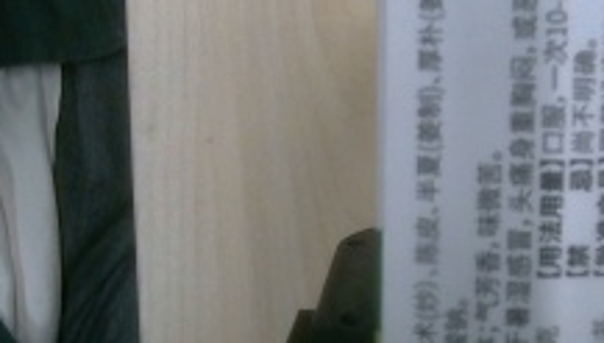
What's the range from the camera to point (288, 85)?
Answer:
17.2 cm
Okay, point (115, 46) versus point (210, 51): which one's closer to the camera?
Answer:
point (210, 51)
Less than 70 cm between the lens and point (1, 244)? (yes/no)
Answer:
yes
